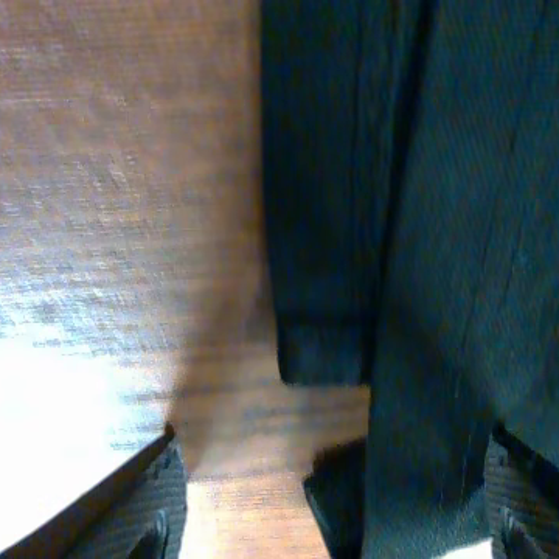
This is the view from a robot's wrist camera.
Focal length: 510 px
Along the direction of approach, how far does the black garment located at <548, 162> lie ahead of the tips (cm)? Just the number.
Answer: 0.6
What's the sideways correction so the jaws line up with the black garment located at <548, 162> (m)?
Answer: right by 0.033
